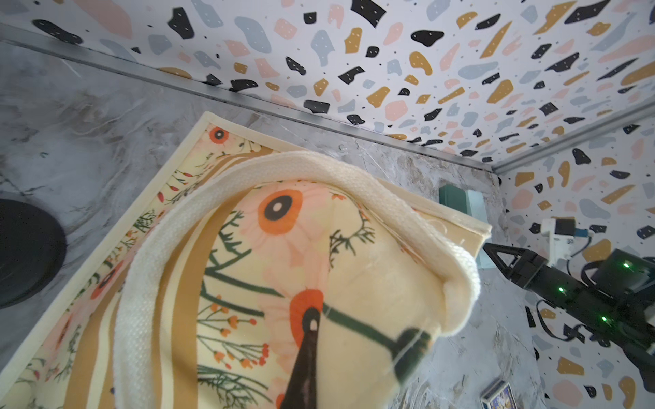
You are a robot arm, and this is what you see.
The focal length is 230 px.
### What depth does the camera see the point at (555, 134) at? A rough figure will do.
62 centimeters.

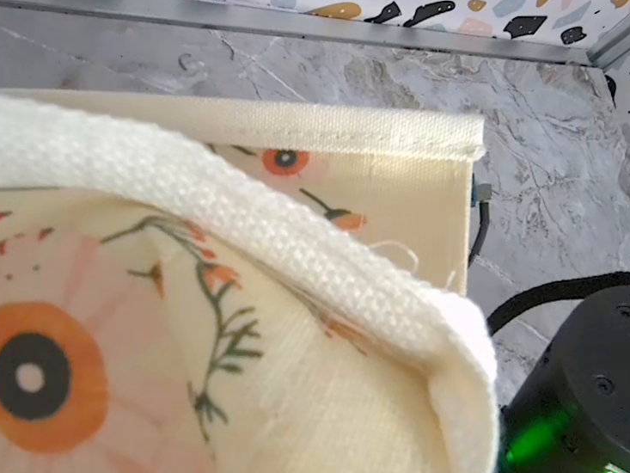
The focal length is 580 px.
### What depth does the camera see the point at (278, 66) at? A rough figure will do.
52 centimeters.

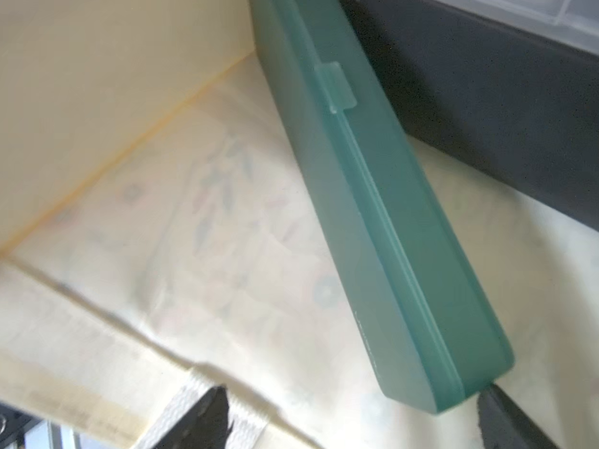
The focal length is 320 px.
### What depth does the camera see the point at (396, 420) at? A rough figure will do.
16 centimeters.

